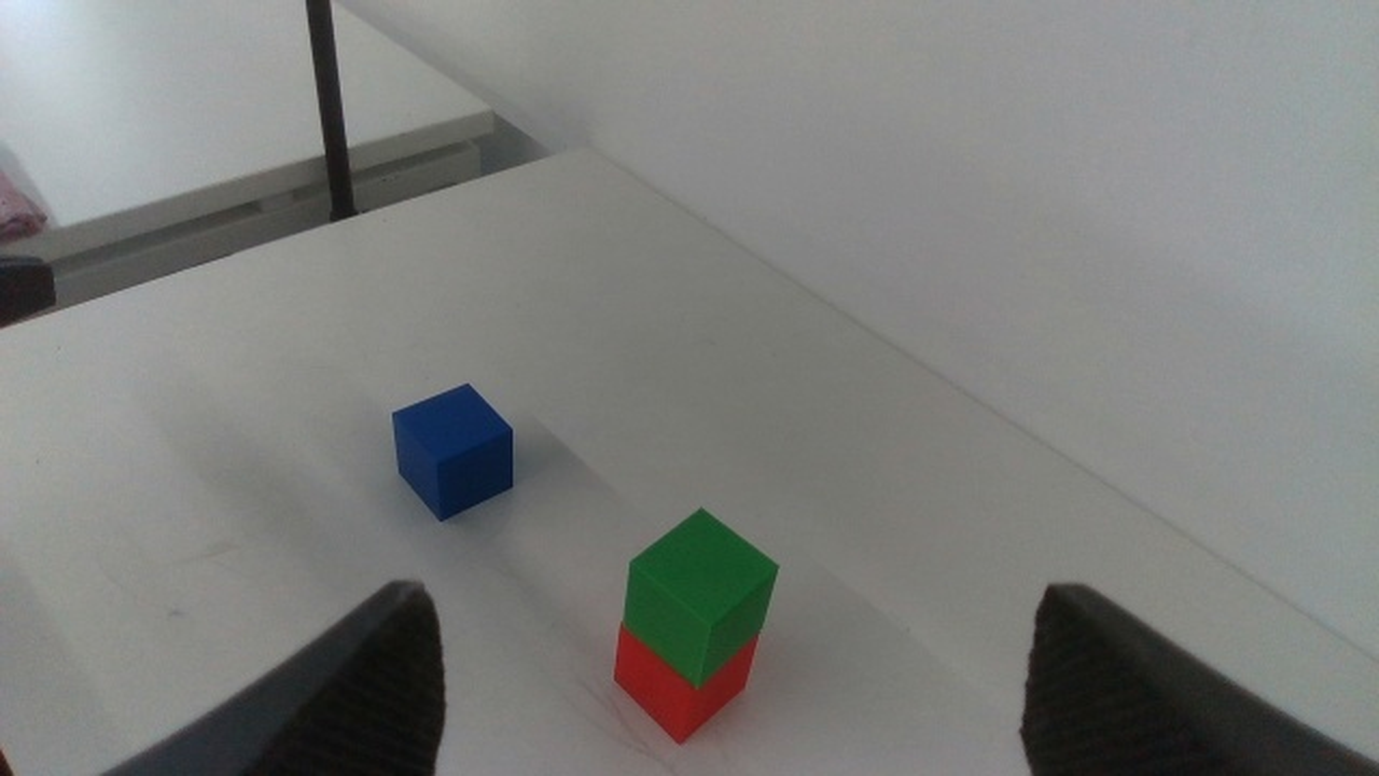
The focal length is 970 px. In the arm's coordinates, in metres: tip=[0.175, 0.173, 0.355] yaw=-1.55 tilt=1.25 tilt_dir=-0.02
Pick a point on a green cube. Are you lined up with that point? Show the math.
Green cube: at (701, 578)
Where the gripper would land if it went straight down: below the image
Gap right in the image ≈ 0.033 m
Gap up in the image ≈ 0.220 m
Image right, in the arm's axes = (cos(yaw), sin(yaw)) = (cos(-1.55), sin(-1.55)) = (0.021, -1.000)
Image up, in the arm's axes = (-sin(yaw), cos(yaw)) = (1.000, 0.021)
Move = gap right × image right + gap up × image up = 0.033 × (0.021, -1.000) + 0.220 × (1.000, 0.021) = (0.221, -0.028) m
Target = tip + move = (0.175, 0.173) + (0.221, -0.028) = (0.396, 0.145) m
Distance to move = √(0.221² + (-0.028)²) = 0.223 m
Lined up (within 0.02 m)? 0.223 ≥ 0.02, so no
